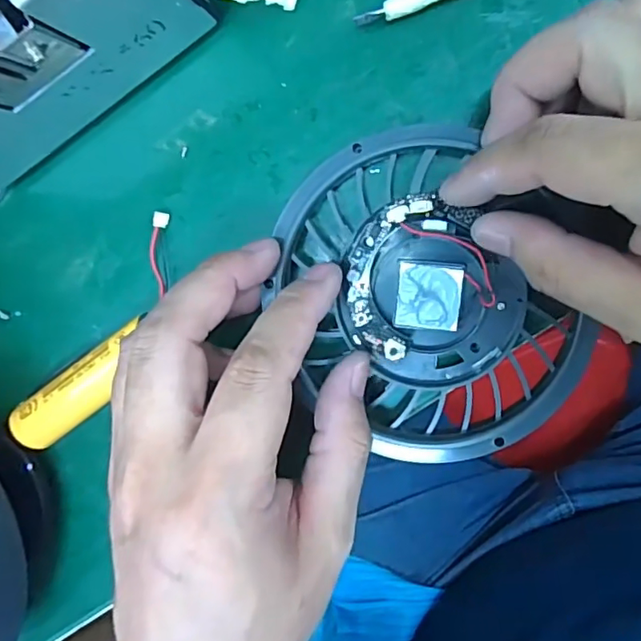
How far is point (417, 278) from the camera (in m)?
0.215
